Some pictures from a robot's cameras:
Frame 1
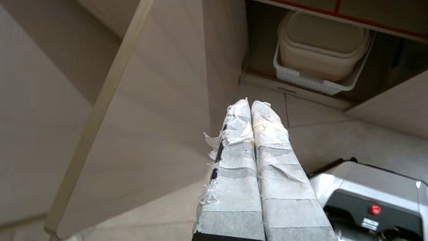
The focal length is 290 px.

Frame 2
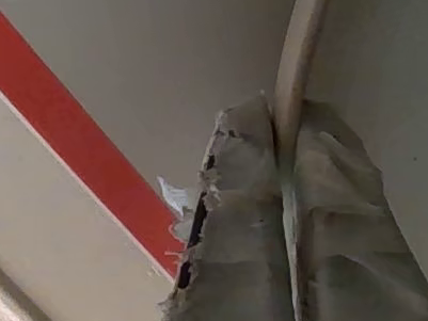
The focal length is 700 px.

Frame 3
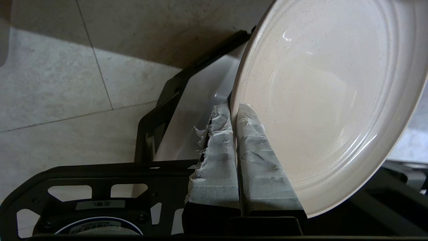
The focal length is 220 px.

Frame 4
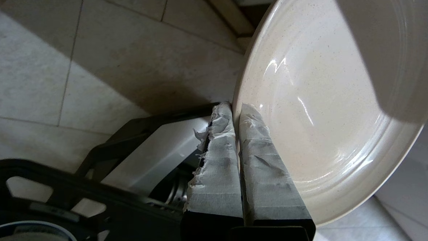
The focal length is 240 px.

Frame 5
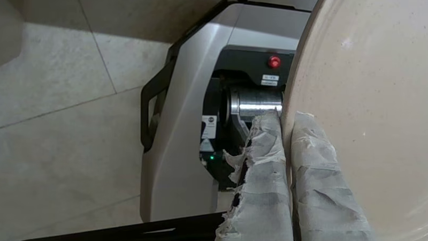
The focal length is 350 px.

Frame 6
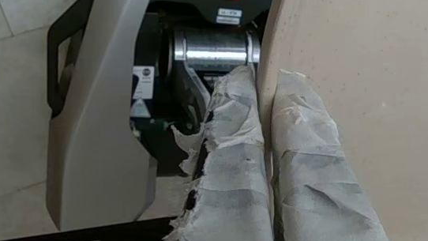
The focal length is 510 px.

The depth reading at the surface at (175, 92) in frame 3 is 436 mm.
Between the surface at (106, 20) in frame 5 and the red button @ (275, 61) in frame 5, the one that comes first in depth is the red button @ (275, 61) in frame 5.
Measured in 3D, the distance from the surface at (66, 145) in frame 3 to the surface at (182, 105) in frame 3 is 418 mm.
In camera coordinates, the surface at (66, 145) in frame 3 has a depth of 620 mm.
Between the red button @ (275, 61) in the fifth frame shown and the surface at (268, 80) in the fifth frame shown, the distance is 47 mm.
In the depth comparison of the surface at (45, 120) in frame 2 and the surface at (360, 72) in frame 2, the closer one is the surface at (45, 120) in frame 2.
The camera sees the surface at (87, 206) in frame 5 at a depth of 1108 mm.
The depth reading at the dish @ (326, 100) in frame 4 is 195 mm.
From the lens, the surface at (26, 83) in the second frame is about 126 mm away.
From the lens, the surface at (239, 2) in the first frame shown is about 641 mm away.
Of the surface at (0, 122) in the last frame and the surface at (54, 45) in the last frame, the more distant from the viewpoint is the surface at (0, 122) in the last frame.
